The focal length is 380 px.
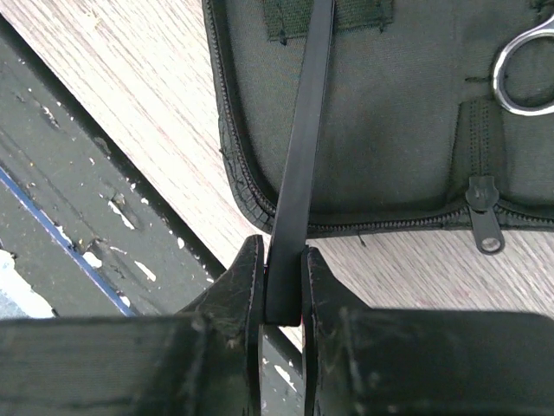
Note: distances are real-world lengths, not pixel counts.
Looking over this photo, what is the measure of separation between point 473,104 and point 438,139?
0.017 m

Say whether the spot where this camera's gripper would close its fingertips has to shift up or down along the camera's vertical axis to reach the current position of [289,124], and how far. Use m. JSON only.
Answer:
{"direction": "up", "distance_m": 0.051}

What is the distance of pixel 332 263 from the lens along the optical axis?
172 millimetres

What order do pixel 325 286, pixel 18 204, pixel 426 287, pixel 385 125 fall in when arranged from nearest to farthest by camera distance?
1. pixel 325 286
2. pixel 385 125
3. pixel 426 287
4. pixel 18 204

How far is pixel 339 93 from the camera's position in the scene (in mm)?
138

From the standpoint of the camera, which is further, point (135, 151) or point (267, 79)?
point (135, 151)

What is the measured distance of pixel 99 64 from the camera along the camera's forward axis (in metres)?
0.173

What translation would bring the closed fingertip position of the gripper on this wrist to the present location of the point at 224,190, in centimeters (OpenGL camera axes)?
(-2.9, 2.6, -2.6)

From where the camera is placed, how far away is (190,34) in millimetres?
156

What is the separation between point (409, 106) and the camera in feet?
0.440

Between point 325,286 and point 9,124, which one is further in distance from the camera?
point 9,124

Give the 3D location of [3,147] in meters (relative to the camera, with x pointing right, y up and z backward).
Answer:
(-0.146, 0.032, -0.206)

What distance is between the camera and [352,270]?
0.557ft

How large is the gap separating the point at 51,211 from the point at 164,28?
119 millimetres

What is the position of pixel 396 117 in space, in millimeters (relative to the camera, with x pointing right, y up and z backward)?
(44, 34, -137)

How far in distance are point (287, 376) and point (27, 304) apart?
166 millimetres

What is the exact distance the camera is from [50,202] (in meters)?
0.208

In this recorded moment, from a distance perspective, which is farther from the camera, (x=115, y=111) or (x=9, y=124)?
(x=9, y=124)

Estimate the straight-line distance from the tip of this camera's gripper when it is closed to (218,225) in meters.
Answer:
0.048

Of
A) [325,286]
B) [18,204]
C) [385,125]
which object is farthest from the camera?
[18,204]

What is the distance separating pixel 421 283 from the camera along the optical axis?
0.533 feet

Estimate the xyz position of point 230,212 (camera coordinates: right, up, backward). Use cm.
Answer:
(-2.2, -0.2, -17.9)

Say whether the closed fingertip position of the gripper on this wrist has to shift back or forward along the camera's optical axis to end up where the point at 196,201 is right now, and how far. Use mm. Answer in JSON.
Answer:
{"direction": "forward", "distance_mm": 33}

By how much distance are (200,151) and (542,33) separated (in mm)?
135

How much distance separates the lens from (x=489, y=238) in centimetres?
14.1

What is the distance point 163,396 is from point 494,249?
0.481 ft

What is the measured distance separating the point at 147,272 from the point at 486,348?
0.641 ft
